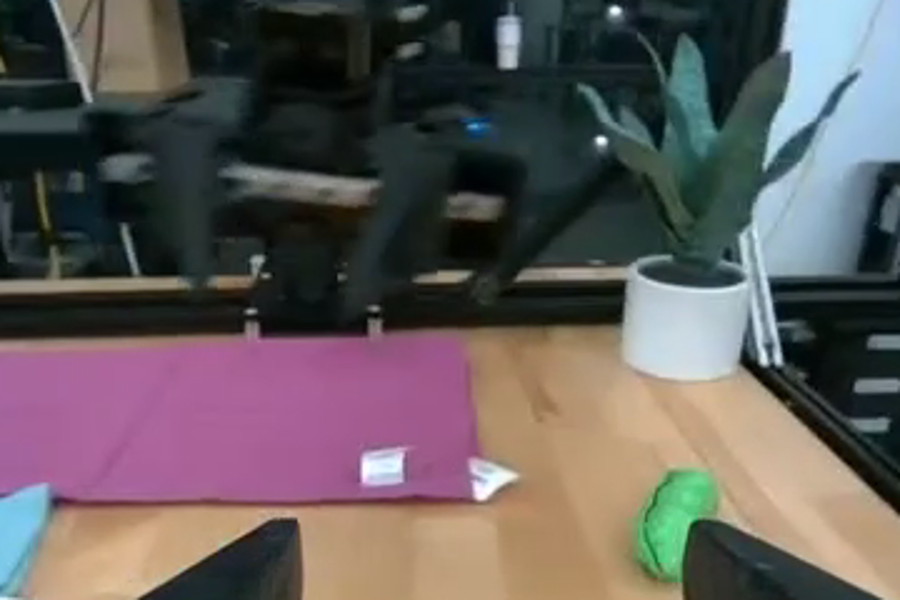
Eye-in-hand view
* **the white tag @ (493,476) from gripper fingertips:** 0.381 m
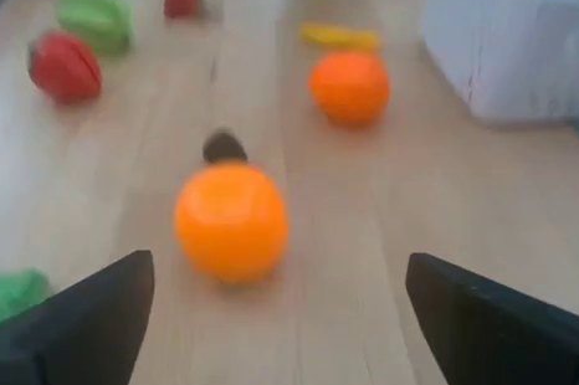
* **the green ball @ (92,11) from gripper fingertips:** 0.301 m
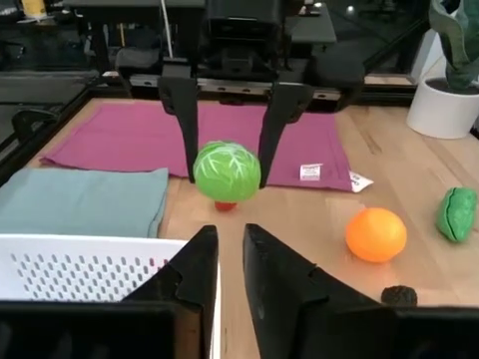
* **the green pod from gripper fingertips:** 0.362 m
